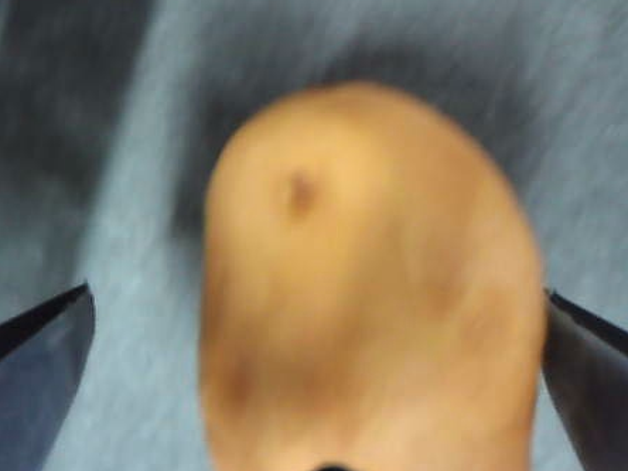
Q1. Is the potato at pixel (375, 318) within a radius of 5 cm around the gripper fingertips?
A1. Yes.

